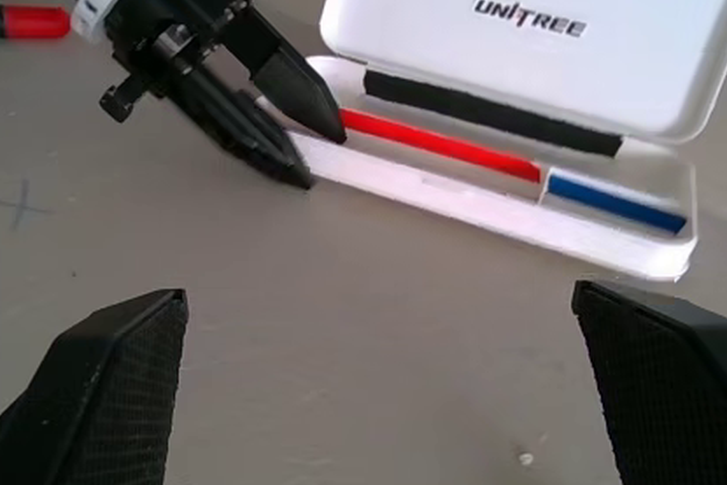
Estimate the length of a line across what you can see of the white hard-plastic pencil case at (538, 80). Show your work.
Physical size: about 18.7 cm
Edge pixels: (321, 25), (705, 122)
Size in pixels = sqrt((705 - 321)^2 + (122 - 25)^2) = 396 px
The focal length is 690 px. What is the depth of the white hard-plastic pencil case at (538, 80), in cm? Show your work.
Depth = focal length * physical size / size in pixels = 690 * 18.7 / 396 = 32.6 cm
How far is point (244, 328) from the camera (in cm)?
24.8
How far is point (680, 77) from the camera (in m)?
0.311
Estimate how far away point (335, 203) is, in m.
0.300
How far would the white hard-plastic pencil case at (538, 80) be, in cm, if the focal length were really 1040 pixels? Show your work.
Depth = focal length * physical size / size in pixels = 1040 * 18.7 / 396 = 49.1 cm
